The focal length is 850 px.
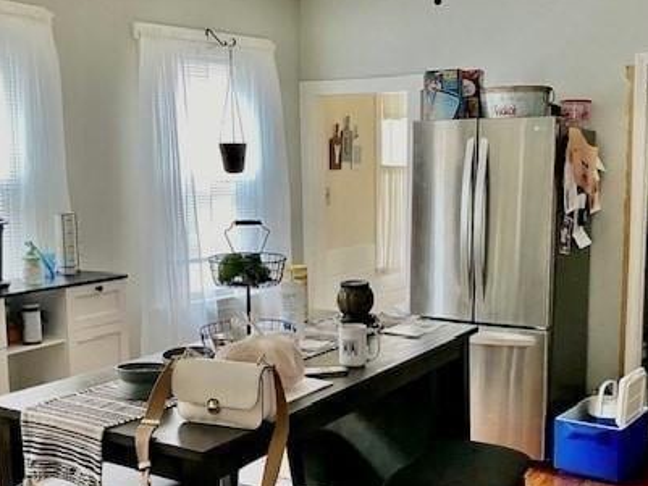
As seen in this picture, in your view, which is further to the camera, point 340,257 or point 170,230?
point 340,257

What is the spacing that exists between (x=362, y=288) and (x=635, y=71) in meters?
2.57

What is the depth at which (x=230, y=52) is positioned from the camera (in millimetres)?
4899

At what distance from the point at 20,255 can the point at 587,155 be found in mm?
2735

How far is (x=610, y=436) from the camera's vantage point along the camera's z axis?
3.79 meters

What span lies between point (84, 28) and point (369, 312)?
248cm

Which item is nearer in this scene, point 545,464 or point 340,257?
point 545,464

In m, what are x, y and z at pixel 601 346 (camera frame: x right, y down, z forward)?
(1.51, 0.56, 4.54)

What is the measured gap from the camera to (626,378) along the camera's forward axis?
3.90m

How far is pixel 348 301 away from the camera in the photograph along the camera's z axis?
2491 mm

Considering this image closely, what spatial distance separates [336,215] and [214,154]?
1.28 m

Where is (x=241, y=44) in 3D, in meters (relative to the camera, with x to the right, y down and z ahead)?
(-0.47, -1.14, 4.95)

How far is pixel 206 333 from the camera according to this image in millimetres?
2373

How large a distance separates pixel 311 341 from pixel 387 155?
396 centimetres

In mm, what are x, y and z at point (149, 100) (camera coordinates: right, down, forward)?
(-896, -730, 4444)

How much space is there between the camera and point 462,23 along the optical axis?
15.9 ft

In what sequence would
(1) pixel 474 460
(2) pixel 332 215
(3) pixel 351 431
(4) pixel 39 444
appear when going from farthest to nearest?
(2) pixel 332 215 > (3) pixel 351 431 > (1) pixel 474 460 > (4) pixel 39 444

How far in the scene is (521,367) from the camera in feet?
13.3

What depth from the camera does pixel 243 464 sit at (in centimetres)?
187

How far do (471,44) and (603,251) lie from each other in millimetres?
1389

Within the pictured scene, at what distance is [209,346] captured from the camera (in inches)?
93.3

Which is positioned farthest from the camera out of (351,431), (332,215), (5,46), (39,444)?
(332,215)

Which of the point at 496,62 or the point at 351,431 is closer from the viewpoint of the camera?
the point at 351,431
